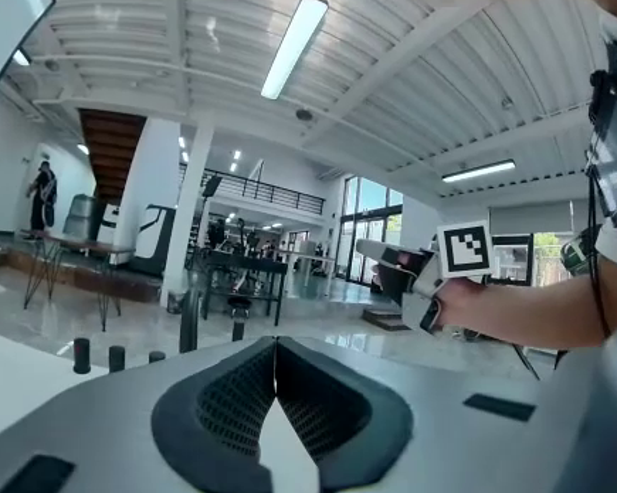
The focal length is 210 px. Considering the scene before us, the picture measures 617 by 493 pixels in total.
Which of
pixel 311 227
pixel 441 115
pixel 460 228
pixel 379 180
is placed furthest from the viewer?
pixel 311 227

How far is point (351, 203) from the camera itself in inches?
216.21

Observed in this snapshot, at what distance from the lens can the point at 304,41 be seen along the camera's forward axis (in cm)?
124.5

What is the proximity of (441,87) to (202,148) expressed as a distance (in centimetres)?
313.0

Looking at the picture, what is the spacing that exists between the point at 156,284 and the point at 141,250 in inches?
26.40

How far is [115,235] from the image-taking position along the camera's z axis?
224.5cm

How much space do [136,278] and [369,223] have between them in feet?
16.783

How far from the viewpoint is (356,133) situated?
10.018ft

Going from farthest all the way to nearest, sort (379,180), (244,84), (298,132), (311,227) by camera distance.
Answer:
(311,227) → (379,180) → (298,132) → (244,84)

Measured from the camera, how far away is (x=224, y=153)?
4604 mm

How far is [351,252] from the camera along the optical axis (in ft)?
17.743

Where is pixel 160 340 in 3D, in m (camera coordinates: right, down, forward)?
(-1.343, 0.918, 1.622)

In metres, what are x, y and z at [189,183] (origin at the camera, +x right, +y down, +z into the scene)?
(-1.640, -0.876, 2.575)

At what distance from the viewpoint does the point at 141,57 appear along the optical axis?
1465 mm

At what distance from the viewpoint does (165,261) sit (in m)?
2.696

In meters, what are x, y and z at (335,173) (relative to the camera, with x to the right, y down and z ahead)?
(0.744, -1.926, 5.477)

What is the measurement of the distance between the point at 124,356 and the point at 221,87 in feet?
9.964

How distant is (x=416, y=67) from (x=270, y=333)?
3.387m

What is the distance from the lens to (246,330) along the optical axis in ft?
8.043

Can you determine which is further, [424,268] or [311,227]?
[311,227]

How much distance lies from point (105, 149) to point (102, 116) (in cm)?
68.7

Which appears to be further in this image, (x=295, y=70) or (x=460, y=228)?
(x=295, y=70)

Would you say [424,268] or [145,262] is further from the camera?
[145,262]
